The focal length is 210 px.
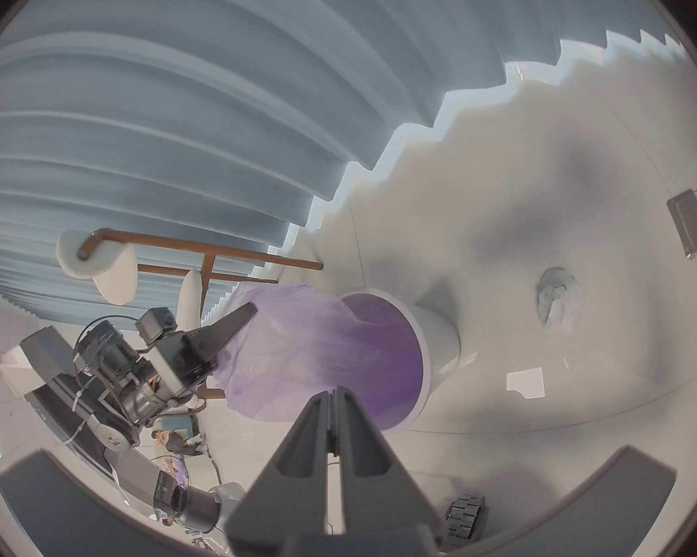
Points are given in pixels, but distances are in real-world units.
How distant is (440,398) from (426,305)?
21.7 cm

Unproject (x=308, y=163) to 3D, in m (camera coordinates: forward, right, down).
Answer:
(0.606, -0.120, -0.357)

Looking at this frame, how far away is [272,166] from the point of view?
21.28 inches

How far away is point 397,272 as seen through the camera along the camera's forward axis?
55.4 centimetres

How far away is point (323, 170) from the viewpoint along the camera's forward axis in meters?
0.649

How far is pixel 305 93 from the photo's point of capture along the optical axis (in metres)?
0.377

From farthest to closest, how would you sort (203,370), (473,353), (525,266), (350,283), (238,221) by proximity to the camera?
(238,221)
(350,283)
(473,353)
(525,266)
(203,370)

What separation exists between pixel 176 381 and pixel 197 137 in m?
0.546

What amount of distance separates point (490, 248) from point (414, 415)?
359 millimetres

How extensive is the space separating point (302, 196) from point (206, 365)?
72.9 centimetres

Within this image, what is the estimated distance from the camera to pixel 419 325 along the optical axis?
0.245 meters

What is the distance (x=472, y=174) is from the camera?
0.436 m

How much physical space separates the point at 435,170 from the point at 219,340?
59.5 centimetres

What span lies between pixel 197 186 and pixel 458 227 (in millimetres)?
735

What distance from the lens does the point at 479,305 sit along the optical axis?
400 millimetres

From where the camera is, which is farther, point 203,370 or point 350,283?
point 350,283

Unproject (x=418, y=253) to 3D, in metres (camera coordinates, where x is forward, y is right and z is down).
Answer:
(0.519, 0.176, -0.063)

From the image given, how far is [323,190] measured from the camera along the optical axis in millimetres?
688

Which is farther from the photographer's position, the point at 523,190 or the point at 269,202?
the point at 269,202

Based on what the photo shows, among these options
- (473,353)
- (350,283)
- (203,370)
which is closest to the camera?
(203,370)

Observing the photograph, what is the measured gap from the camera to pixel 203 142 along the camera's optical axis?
1.306 feet

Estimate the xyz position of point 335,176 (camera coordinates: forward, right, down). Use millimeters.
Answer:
(691, -42, -352)
